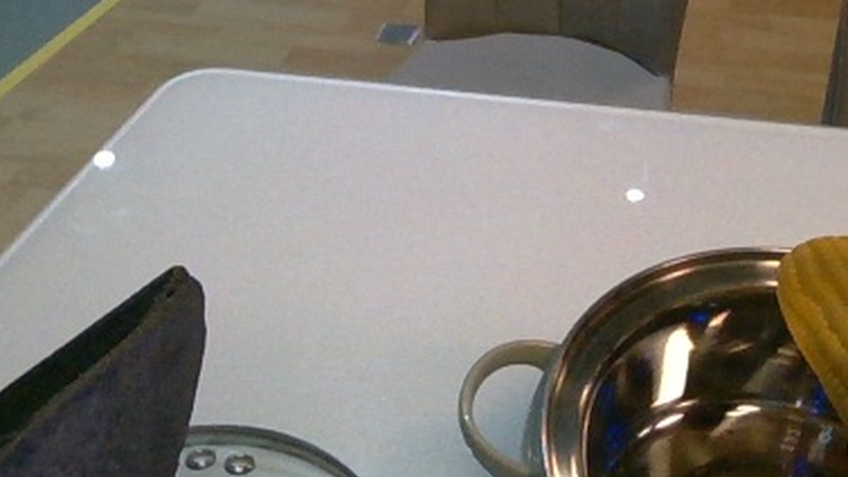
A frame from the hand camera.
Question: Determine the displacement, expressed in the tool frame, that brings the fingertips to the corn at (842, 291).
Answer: 11.5cm right, 13.9cm down, 16.4cm forward

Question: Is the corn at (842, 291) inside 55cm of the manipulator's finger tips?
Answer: Yes

